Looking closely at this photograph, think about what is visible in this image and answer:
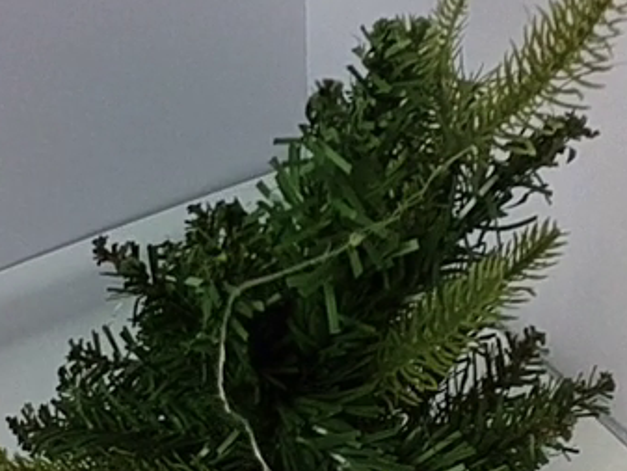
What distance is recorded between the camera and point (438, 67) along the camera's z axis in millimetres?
155

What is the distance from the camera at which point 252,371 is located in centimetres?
16.0

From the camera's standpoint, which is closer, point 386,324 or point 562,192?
point 386,324

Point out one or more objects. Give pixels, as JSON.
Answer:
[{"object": "thin pale wire", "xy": [220, 371]}]

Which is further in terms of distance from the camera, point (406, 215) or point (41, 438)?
point (41, 438)

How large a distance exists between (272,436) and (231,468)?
21 millimetres

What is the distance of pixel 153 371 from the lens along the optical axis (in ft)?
0.641

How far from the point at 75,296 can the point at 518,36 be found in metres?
0.510

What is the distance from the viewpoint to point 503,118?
0.462 ft

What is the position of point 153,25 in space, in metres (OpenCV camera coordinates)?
(-0.169, -0.225, 0.644)

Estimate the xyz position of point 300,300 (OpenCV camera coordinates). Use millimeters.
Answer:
(-3, 15, 150)

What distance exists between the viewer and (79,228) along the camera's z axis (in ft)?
2.375

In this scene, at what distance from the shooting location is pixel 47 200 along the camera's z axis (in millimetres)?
681

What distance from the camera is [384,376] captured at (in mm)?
157

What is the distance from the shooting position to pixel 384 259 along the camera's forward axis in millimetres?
141

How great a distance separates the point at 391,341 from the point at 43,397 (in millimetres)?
490

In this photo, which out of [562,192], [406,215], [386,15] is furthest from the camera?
[386,15]

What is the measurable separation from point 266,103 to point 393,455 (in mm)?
671
